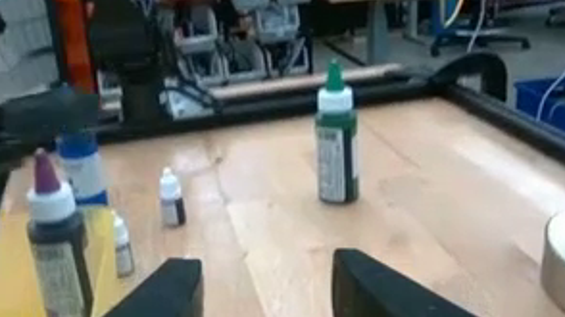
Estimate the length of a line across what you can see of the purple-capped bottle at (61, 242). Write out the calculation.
Real size ≈ 3.2 cm
Opposite edges: (31, 248), (86, 239)
Size in the image = √((86 - 31)² + (248 - 239)²) = 56 px
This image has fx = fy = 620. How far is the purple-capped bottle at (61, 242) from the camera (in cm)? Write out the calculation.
Depth = focal length · real size / size in the image = 620 · 3.2 / 56 = 35.4 cm
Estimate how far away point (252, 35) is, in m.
2.393
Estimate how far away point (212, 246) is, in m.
0.482
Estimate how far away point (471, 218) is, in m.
0.480
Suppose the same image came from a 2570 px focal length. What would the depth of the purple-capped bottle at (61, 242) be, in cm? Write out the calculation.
Depth = focal length · real size / size in the image = 2570 · 3.2 / 56 = 146.9 cm
